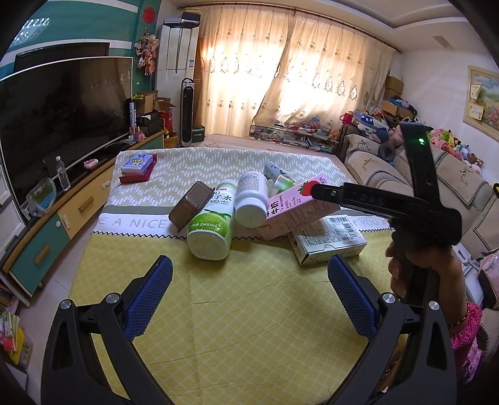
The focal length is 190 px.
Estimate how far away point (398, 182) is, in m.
1.341
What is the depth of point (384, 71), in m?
1.834
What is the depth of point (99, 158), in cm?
116.2
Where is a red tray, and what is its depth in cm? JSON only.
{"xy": [123, 179], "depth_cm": 34.9}
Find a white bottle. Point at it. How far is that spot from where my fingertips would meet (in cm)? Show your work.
Where the fingertips would meet: pixel (247, 255), depth ≈ 13.1 cm
White bottle: pixel (252, 194), depth ≈ 24.4 cm
Ahead = object depth - fingertip depth = 24.4 - 13.1 = 11.3 cm
Right of the fingertips ≈ 0.6 cm
Down from the fingertips ≈ -4.8 cm
Distance = sqrt(ahead^2 + right^2 + down^2) = sqrt(11.3^2 + 0.6^2 + (-4.8)^2) = 12.3 cm
